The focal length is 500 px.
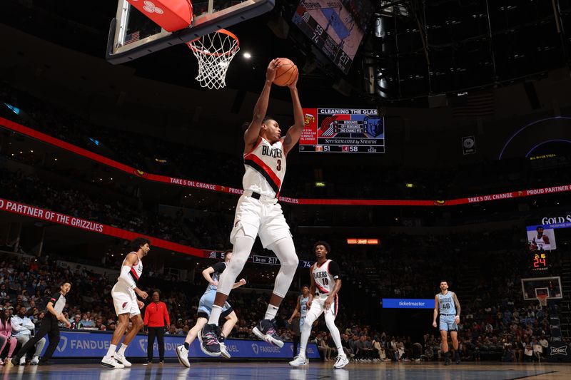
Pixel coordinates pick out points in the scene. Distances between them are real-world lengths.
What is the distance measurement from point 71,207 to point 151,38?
18359 millimetres

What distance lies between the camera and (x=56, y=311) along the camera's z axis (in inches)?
364

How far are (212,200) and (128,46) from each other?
1101 inches

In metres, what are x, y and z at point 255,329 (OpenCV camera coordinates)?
(-0.31, 1.41, 5.02)

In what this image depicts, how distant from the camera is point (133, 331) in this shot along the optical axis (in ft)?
27.9

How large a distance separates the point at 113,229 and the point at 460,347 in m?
16.8

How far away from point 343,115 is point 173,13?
63.1ft

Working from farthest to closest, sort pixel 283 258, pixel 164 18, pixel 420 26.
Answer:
1. pixel 420 26
2. pixel 164 18
3. pixel 283 258

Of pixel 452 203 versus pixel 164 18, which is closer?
pixel 164 18

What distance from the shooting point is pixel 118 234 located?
79.6ft

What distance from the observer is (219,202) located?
117 feet

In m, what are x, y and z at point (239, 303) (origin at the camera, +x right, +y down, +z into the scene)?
(-2.43, 5.98, 26.12)

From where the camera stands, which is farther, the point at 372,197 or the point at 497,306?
the point at 372,197

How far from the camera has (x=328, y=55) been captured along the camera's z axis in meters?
16.2

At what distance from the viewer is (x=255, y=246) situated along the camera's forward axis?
99.9ft

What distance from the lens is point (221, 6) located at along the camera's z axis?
7164mm

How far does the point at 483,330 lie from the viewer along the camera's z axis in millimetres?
23125

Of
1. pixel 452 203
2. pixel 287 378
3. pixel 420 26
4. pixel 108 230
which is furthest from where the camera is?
pixel 452 203

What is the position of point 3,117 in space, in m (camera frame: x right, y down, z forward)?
(-12.49, -3.19, 21.92)

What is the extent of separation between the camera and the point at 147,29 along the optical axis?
25.4 ft

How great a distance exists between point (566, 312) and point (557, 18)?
14.7 meters

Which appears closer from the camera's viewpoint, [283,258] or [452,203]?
[283,258]

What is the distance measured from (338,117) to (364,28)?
8342 mm
